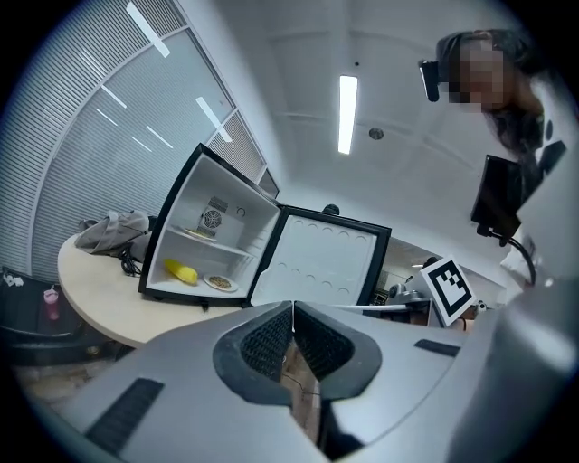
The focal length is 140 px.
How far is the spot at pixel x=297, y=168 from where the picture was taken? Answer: Around 3.22 m.
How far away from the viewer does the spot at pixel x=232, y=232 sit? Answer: Estimated at 0.65 m.
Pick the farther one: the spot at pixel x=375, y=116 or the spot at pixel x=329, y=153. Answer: The spot at pixel x=329, y=153 is more distant.
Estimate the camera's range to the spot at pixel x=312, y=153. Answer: 2.92 m from the camera.
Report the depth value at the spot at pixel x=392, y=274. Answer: I'd say 3.24 m.
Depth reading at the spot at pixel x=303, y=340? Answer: Depth: 0.09 m.
